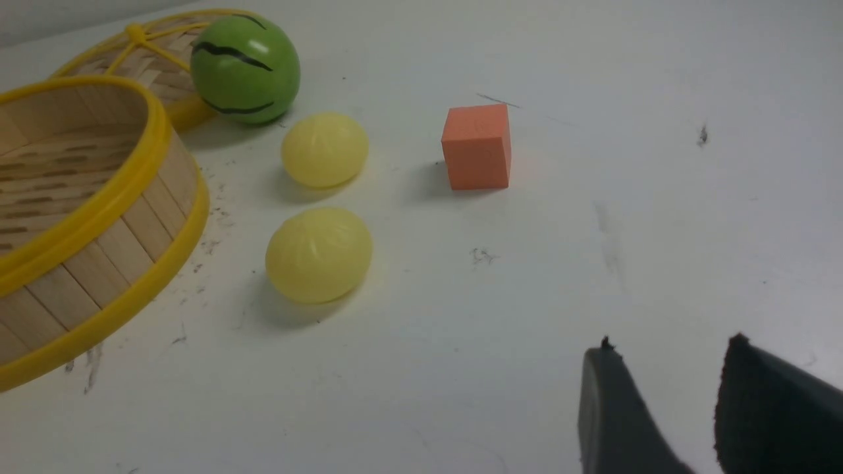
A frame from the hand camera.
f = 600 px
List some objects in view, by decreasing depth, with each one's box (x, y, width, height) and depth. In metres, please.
1. round wooden basket: [53, 9, 201, 122]; 0.504 m
2. green striped ball: [190, 14, 110, 110]; 0.407 m
3. yellow round object: [282, 113, 87, 75]; 0.358 m
4. orange cube block: [441, 104, 70, 86]; 0.329 m
5. round wooden basket: [0, 76, 208, 315]; 0.299 m
6. yellow round object: [265, 207, 108, 96]; 0.287 m

